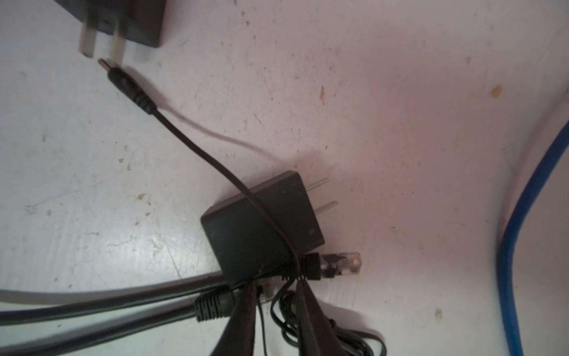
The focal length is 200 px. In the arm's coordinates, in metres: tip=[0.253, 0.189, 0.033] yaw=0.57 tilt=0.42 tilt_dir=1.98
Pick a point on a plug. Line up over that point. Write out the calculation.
Plug: pixel (127, 19)
Where the gripper would land: (269, 277)
Gap right in the image ≈ -0.058 m
Gap up in the image ≈ 0.112 m
Image right, in the arm's axes = (cos(yaw), sin(yaw)) = (cos(0.57), sin(0.57)) = (0.842, 0.540)
Image up, in the arm's axes = (-sin(yaw), cos(yaw)) = (-0.540, 0.842)
Move = gap right · image right + gap up · image up = -0.058 · (0.842, 0.540) + 0.112 · (-0.540, 0.842) = (-0.109, 0.063) m
Target = tip + move = (0.253, 0.189) + (-0.109, 0.063) = (0.144, 0.252) m
Length of the move = √((-0.109)² + 0.063²) = 0.126 m
Lined up already (within 0.02 m)? 0.126 ≥ 0.02, so no
